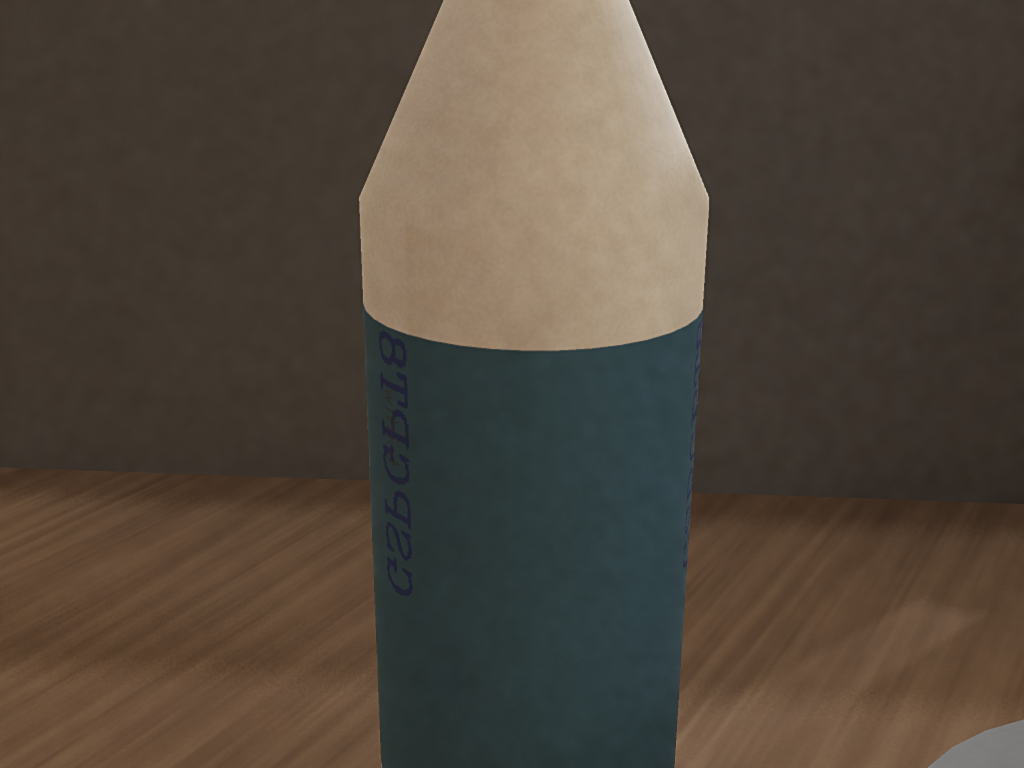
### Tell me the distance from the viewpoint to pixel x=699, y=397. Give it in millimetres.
387mm

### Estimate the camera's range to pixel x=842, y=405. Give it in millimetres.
385mm

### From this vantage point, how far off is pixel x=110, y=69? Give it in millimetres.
365mm

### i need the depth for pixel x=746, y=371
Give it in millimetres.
383mm

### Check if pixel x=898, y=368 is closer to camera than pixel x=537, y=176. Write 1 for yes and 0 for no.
0

